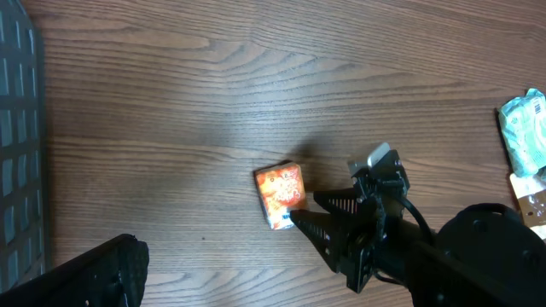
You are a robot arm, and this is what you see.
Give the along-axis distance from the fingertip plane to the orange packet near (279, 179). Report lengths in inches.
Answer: 8.2
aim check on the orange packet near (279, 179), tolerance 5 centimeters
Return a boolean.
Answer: False
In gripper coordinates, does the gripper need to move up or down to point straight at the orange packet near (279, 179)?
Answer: down
